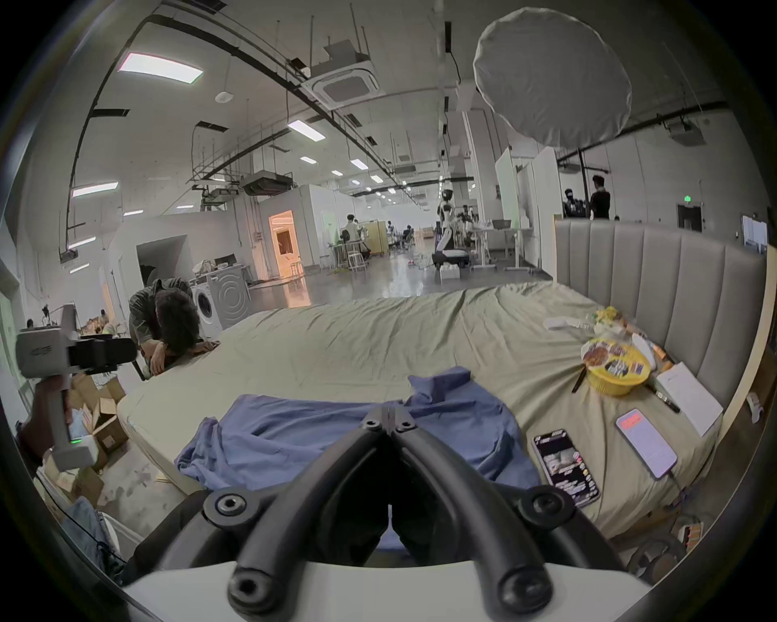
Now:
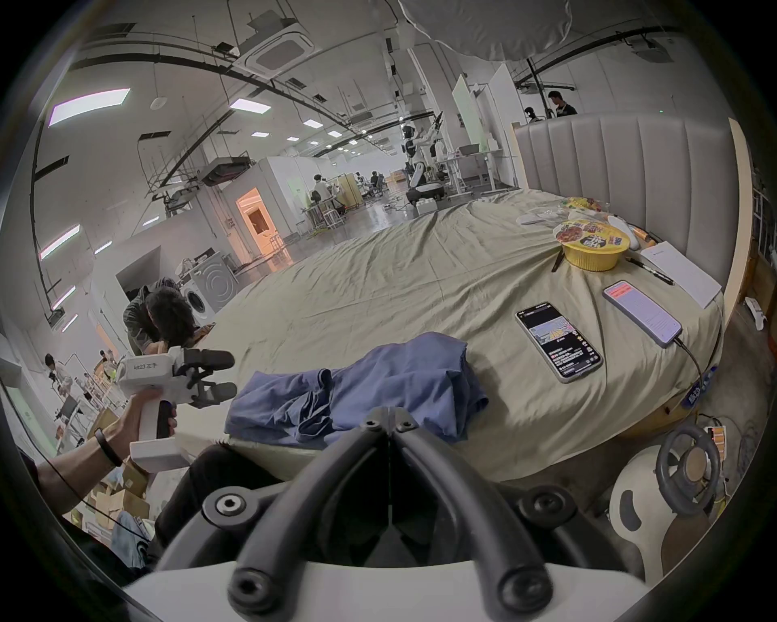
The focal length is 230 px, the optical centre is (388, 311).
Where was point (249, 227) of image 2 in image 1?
[275, 246]
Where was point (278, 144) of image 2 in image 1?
[322, 174]
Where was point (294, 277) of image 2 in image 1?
[310, 324]
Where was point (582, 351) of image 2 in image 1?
[584, 485]
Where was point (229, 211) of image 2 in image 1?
[260, 225]
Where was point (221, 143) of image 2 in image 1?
[271, 157]
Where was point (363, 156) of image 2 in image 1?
[398, 206]
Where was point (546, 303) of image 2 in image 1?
[562, 431]
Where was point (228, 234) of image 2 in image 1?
[253, 247]
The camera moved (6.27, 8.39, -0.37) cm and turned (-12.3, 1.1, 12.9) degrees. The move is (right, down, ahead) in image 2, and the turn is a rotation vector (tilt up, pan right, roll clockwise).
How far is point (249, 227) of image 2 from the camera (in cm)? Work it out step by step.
In image 1: (275, 246)
Lens distortion: too large to triangulate
Estimated depth ≈ 646.3 cm
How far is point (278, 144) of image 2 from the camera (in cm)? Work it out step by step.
In image 1: (322, 174)
Lens distortion: too large to triangulate
Estimated depth ≈ 571.5 cm
